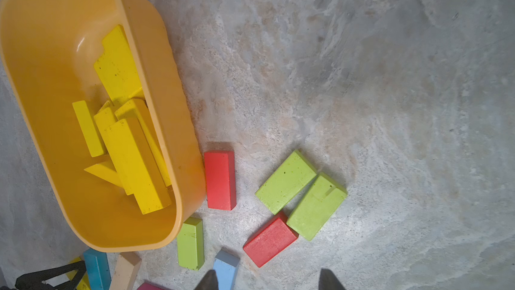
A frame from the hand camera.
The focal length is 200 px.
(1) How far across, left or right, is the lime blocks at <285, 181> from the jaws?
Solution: 1.3 cm right.
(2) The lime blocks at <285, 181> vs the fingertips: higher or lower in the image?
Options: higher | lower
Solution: higher
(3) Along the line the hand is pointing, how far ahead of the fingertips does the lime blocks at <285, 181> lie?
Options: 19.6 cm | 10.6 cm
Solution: 10.6 cm
